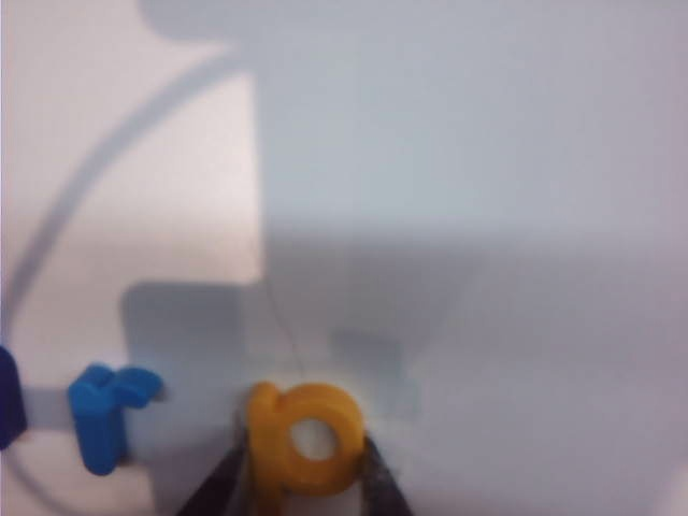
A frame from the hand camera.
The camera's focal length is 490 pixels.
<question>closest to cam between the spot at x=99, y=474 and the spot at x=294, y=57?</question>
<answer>spot at x=294, y=57</answer>
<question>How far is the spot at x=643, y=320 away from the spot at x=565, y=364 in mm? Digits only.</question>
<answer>16</answer>
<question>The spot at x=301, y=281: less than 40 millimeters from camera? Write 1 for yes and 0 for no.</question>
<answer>0</answer>
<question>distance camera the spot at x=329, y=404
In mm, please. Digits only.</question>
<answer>93</answer>
